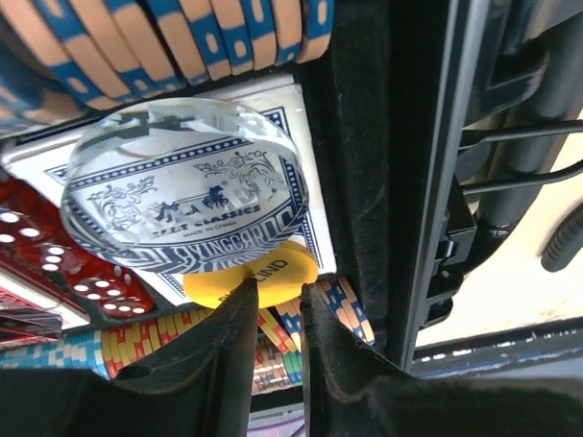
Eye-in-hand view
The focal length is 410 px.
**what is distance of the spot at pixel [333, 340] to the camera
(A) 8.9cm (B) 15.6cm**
(A)

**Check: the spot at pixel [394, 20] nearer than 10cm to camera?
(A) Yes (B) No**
(A)

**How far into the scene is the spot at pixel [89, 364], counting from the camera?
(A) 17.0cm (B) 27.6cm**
(A)

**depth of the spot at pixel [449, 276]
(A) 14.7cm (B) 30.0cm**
(A)

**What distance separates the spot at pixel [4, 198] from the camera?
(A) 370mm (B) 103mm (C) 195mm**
(B)

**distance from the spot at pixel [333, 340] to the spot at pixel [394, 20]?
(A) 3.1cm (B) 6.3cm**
(B)

